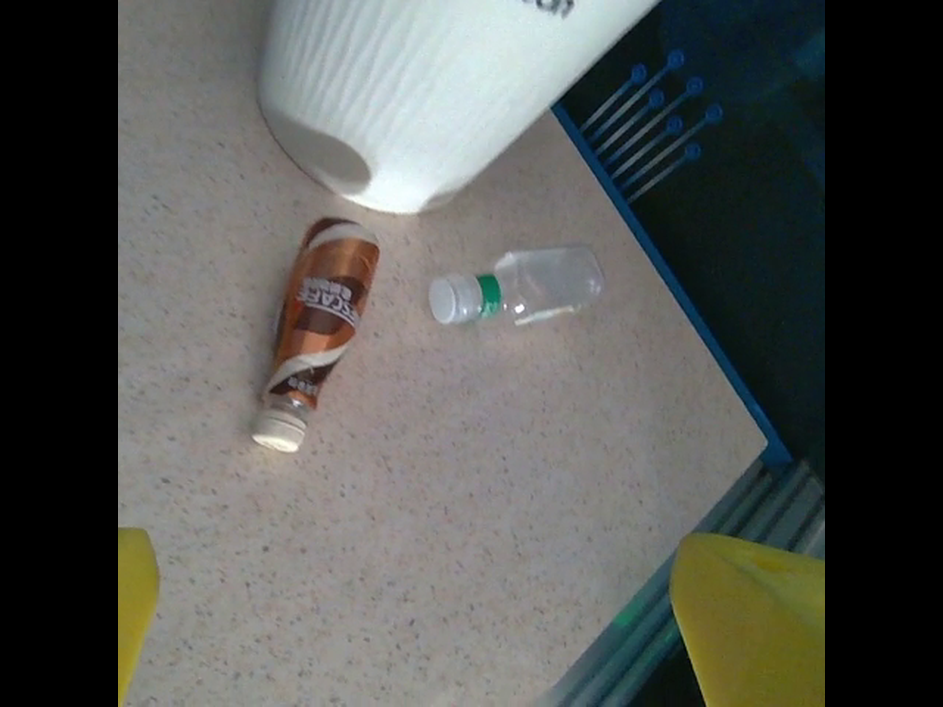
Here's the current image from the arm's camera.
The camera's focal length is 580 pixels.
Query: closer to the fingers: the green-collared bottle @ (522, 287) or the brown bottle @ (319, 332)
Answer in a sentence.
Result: From the fingertips, the nearer of the green-collared bottle @ (522, 287) and the brown bottle @ (319, 332) is the brown bottle.
